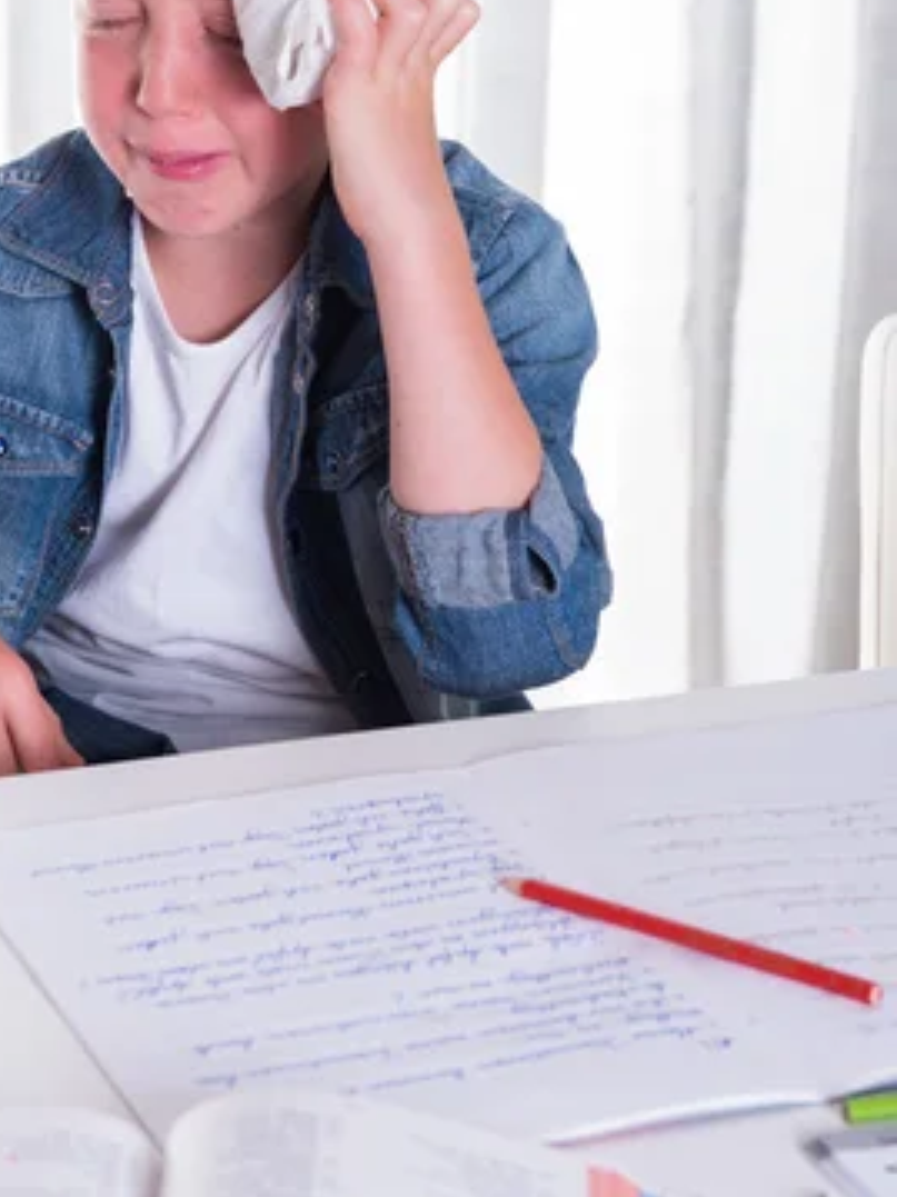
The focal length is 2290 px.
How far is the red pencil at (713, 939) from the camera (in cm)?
74.8
